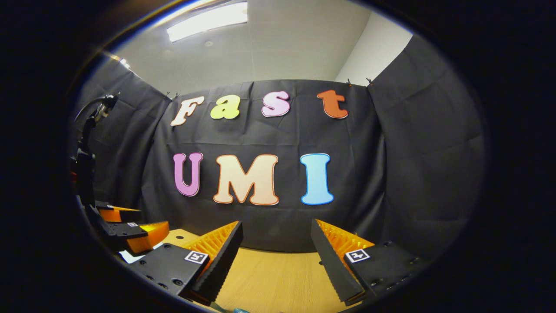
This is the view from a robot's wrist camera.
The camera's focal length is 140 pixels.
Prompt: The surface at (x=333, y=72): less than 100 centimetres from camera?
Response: no

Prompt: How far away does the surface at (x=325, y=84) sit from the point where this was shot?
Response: 93.1 centimetres

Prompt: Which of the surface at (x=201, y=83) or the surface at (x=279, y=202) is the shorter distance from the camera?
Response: the surface at (x=279, y=202)

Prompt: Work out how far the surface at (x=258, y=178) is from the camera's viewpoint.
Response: 71.8 centimetres

